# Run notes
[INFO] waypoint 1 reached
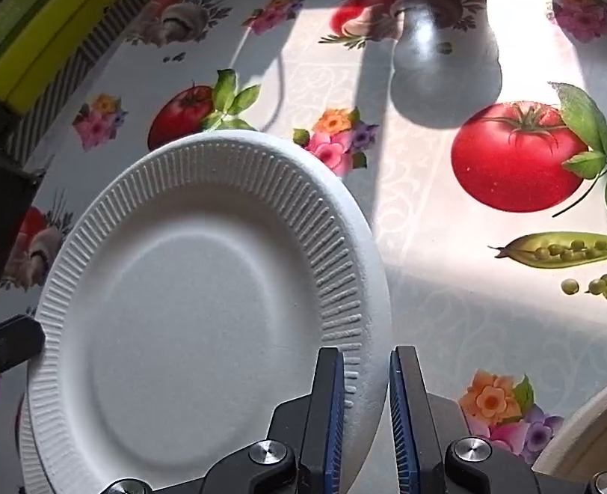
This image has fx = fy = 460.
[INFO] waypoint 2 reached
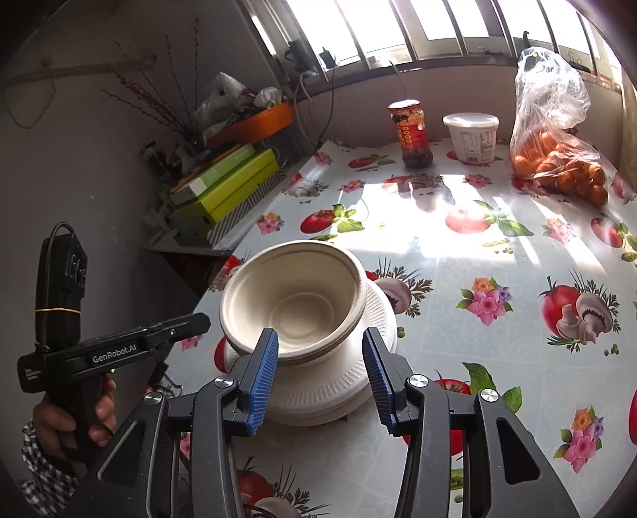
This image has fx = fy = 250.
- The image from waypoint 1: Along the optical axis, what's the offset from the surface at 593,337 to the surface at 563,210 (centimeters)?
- 2.8 cm behind.
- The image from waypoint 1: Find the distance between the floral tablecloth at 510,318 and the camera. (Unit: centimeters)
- The camera is 17.2 cm from the floral tablecloth at 510,318.
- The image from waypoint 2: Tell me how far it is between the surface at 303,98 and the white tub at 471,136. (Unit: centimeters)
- I'd say 53.4 cm.
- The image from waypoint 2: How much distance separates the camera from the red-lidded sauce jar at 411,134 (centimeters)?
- That's 39.0 cm.
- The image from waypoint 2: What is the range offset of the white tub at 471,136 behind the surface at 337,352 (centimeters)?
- 12.4 cm.
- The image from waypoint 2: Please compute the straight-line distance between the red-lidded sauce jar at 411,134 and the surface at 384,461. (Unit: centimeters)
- 49.4 cm or so.
